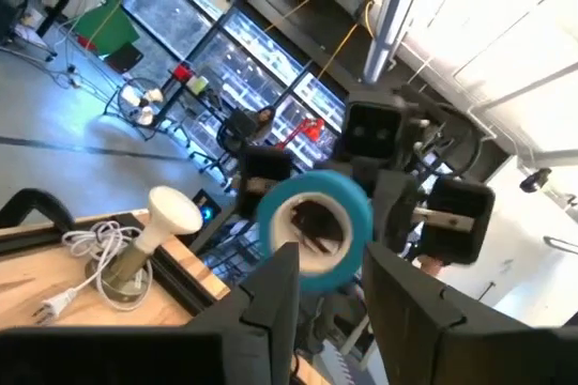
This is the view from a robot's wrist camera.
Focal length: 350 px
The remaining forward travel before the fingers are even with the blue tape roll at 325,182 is 2.4 inches.
